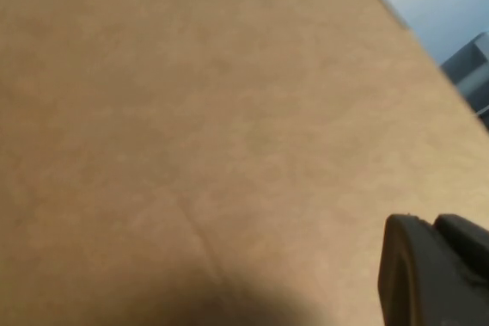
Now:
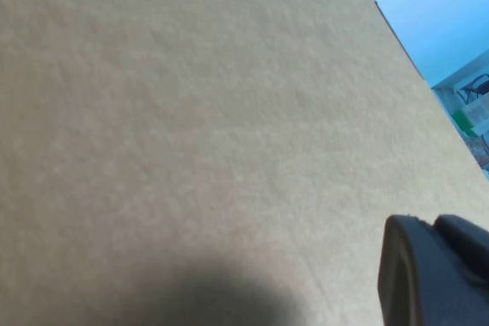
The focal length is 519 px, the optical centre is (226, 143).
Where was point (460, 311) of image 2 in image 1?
on the gripper
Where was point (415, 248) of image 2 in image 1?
on the gripper
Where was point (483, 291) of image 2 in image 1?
on the gripper
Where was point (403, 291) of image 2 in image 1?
on the gripper
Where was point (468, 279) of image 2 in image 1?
on the gripper
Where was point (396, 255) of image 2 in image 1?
on the gripper
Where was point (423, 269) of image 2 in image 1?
on the gripper
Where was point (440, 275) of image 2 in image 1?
on the gripper
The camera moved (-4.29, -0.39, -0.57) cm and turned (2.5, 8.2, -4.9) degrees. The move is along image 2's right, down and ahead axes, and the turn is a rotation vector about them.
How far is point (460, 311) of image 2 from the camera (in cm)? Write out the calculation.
Match in image 1: it moves with the camera, so can't triangulate
Depth by eye ≈ 7.7 cm
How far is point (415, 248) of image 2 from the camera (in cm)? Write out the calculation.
Match in image 1: it moves with the camera, so can't triangulate
Depth by eye ≈ 9.7 cm
